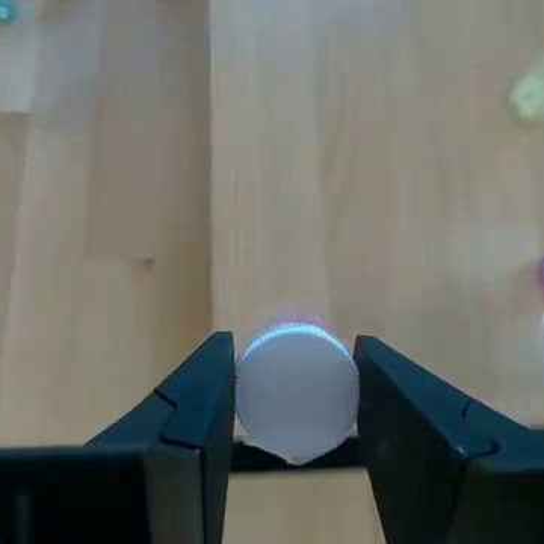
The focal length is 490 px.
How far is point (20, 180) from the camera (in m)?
0.350
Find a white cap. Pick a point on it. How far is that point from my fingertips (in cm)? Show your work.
Where the fingertips would meet: pixel (302, 362), depth ≈ 11.0 cm
White cap: pixel (298, 378), depth ≈ 10.1 cm
Forward = object depth − fingertip depth = 10.1 − 11.0 = -0.9 cm
Right of the fingertips ≈ -0.2 cm
Down from the fingertips ≈ 0.2 cm
Straight-line distance = √(forward² + right² + down²) = √((-0.9)² + (-0.2)² + 0.2²) = 0.9 cm
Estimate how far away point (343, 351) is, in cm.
10.1
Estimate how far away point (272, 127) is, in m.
0.221
